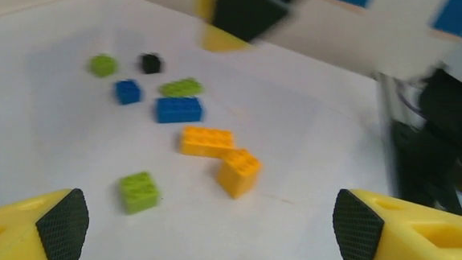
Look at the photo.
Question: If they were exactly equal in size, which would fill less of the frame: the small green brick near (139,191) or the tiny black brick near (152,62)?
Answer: The tiny black brick

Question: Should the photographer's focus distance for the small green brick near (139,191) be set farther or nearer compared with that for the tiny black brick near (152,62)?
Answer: Nearer

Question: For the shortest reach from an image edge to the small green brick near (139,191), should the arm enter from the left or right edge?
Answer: Left

